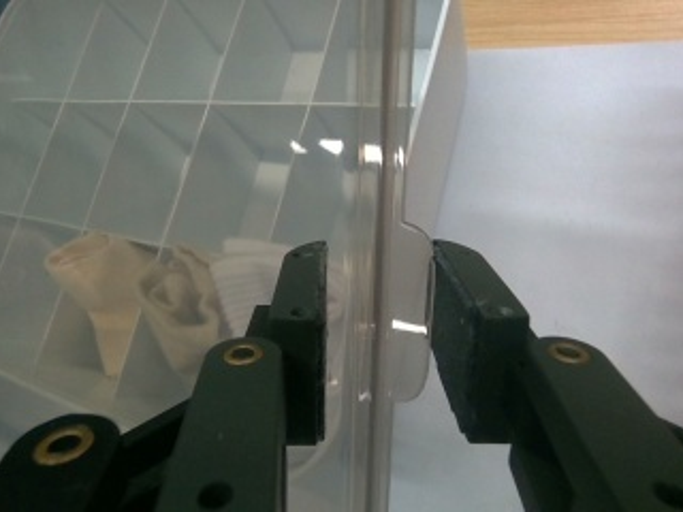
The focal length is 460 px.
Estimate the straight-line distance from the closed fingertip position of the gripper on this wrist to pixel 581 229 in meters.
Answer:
0.14

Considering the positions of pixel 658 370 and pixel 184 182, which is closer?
pixel 658 370

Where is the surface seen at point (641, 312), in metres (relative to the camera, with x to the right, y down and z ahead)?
(0.125, 0.024, 0.192)

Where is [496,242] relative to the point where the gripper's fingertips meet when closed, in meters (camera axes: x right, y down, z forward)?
(0.066, -0.015, 0.110)

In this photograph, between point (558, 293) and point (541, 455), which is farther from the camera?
point (558, 293)

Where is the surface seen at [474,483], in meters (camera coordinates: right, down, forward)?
(0.058, 0.098, 0.199)

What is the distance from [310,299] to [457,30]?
170 millimetres

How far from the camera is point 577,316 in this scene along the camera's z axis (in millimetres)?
201

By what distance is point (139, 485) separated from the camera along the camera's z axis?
0.06m

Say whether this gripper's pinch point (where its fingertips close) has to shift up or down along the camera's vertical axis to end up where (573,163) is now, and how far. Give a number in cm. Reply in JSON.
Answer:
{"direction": "up", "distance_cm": 5.2}

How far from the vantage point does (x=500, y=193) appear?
0.748 ft

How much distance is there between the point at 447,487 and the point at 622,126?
0.18 meters

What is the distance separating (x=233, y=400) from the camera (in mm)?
61

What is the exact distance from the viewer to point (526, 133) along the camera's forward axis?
0.23 meters

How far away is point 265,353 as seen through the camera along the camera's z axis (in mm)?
72

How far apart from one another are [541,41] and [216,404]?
0.900 ft

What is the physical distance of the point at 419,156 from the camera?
181mm

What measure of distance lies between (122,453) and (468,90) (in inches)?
9.51

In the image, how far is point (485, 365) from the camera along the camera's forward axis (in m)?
0.08

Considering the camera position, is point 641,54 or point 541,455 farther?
point 641,54

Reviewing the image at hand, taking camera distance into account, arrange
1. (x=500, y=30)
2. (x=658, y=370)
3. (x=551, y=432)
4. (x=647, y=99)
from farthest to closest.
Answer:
(x=500, y=30) > (x=647, y=99) > (x=658, y=370) > (x=551, y=432)

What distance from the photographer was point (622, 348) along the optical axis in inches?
7.54

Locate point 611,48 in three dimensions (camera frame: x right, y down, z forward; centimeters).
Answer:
(13.2, -10.2, 22.6)

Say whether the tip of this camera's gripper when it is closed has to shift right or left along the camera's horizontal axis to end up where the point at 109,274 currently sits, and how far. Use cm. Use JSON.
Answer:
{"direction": "left", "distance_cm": 12.7}

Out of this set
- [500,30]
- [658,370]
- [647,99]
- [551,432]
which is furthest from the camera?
[500,30]

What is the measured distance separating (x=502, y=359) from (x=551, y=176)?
0.17m

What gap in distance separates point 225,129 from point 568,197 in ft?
0.56
